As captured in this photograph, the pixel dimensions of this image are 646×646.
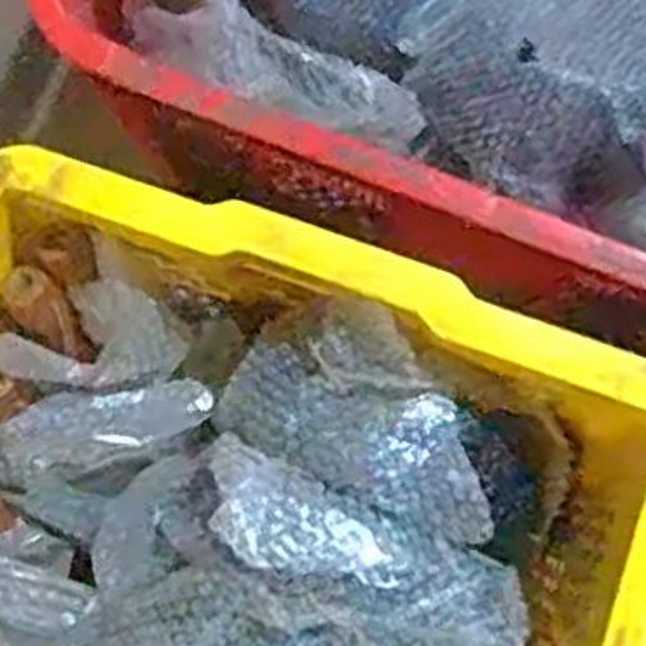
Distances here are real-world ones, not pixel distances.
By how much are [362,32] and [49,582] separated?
0.412 meters

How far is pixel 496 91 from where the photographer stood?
665 mm

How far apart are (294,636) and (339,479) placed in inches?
2.75

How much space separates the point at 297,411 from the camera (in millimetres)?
511

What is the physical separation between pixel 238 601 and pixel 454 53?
36.6cm

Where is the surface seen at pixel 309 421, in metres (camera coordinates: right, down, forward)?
(-0.006, 0.045, 0.507)

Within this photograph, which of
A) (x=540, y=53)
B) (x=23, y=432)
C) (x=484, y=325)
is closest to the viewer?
(x=484, y=325)

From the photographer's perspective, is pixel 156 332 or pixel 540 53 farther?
pixel 540 53

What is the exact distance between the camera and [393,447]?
0.500 metres

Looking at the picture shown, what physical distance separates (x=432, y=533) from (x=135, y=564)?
0.480 ft

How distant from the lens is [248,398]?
533 millimetres

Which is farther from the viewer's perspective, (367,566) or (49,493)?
(49,493)

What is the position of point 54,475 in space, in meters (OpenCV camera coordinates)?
(-0.137, 0.078, 0.563)

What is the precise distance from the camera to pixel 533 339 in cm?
47.7

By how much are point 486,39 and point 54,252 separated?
1.001ft

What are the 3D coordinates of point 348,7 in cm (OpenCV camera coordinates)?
(1.7, -21.4, 73.3)

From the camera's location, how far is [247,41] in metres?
0.655

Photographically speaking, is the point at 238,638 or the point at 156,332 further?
the point at 156,332

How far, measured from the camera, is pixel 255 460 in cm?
50.6

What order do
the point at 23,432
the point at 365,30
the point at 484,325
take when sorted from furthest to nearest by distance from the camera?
the point at 365,30, the point at 23,432, the point at 484,325

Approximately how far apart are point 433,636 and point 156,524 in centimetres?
14.9

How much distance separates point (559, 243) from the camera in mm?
518

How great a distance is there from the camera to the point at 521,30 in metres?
0.660
